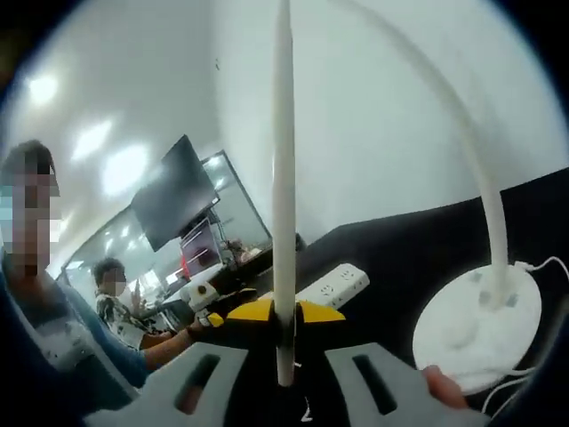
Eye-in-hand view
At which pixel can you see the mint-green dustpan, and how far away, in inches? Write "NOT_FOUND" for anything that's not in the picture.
NOT_FOUND

Which is the closer of the two, point (x=340, y=156) or the dark screen near (x=172, y=199)? Write "NOT_FOUND" for anything that's not in the picture.
point (x=340, y=156)

How far is point (x=221, y=206) from point (x=147, y=237)? [inches] Leave out the unit.
71.1

